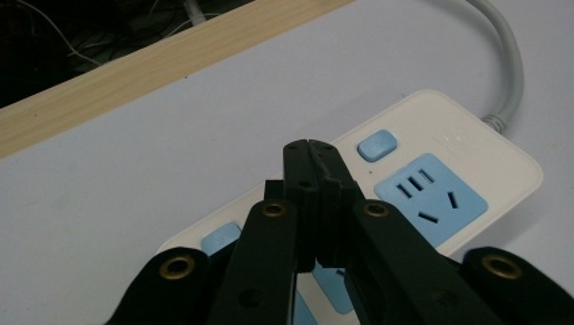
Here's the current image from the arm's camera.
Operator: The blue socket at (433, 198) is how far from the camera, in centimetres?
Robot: 12.5
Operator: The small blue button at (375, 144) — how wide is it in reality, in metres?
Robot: 0.012
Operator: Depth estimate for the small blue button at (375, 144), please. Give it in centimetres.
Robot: 14.1
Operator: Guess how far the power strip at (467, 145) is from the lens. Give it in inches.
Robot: 5.3
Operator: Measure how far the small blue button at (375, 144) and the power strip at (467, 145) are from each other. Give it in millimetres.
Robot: 41
